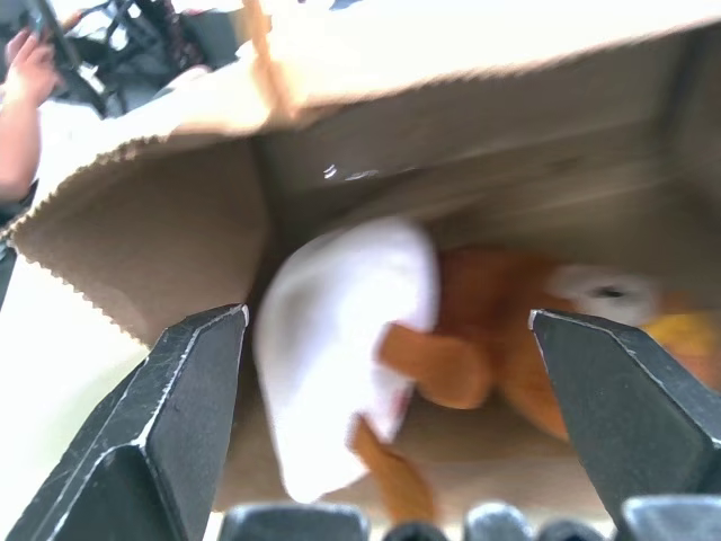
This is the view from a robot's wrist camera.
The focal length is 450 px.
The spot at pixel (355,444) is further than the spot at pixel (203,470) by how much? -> Roughly 5.9 cm.
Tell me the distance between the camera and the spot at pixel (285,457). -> Roughly 13.7 cm.
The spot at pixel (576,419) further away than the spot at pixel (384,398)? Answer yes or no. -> No.
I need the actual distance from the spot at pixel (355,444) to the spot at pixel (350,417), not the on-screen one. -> Roughly 0.8 cm.
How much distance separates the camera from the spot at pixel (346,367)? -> Roughly 13.6 cm.
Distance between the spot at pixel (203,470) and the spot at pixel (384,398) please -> Roughly 7.2 cm.
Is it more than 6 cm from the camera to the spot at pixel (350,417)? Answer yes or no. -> Yes.
